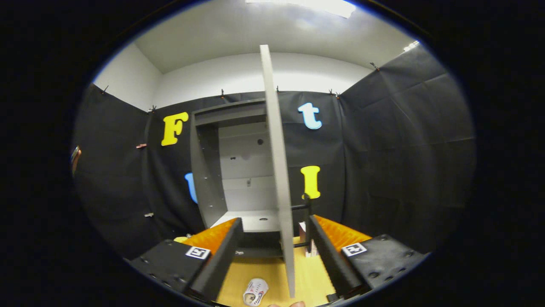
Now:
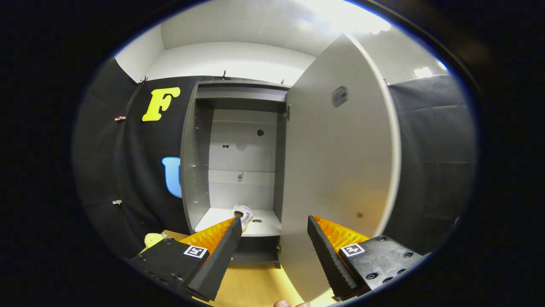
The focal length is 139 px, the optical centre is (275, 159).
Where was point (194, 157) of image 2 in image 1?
[205, 171]
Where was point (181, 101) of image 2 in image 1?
[190, 123]
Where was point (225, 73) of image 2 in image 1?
[223, 92]
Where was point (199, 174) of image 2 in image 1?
[211, 184]
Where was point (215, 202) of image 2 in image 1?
[231, 206]
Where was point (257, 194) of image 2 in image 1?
[264, 196]
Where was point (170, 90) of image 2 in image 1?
[179, 116]
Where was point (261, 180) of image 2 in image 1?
[266, 183]
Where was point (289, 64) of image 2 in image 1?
[281, 70]
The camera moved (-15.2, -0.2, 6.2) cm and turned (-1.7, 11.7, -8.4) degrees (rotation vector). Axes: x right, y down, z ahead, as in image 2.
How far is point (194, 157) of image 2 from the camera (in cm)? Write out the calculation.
In image 1: (205, 171)
Lens distortion: too large to triangulate
Depth by eye ≈ 46.0 cm
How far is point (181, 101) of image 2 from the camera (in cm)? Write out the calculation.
In image 1: (190, 123)
Lens distortion: too large to triangulate
Depth by eye ≈ 72.4 cm
